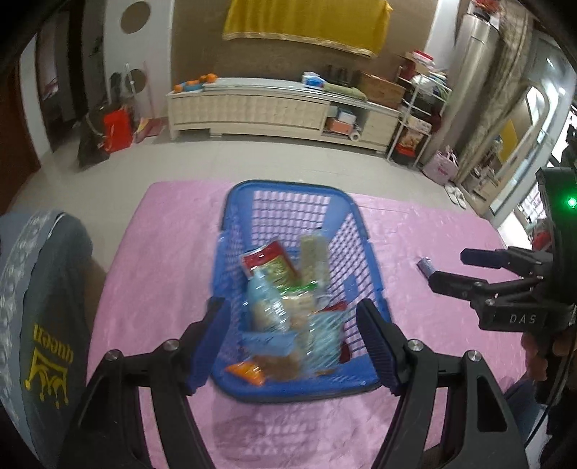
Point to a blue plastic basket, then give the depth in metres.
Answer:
(289, 189), 0.300 metres

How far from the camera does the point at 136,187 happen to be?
3.324 feet

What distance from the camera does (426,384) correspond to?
0.053 metres

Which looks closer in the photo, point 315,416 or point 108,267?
point 315,416

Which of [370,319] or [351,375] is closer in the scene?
[370,319]

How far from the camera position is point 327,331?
0.238 m

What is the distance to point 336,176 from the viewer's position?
4.318 ft

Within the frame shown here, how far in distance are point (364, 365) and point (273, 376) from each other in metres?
0.096

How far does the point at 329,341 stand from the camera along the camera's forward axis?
233 mm

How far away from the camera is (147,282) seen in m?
0.296

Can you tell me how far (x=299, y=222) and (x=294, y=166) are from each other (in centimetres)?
105.6

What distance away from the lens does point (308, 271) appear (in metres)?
0.327

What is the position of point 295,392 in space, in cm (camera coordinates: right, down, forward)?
(0.2, 11.8, 14.4)

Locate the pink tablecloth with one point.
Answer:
(162, 253)

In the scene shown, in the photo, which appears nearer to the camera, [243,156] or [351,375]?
[351,375]

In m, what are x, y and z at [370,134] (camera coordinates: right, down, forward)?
(0.604, -0.824, 1.490)

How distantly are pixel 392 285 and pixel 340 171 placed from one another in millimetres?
1137

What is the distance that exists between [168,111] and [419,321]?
171.4cm

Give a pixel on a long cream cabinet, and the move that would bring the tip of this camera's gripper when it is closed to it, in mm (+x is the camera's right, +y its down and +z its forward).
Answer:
(271, 108), offset (-143, -919, 1150)

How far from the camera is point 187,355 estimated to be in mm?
70
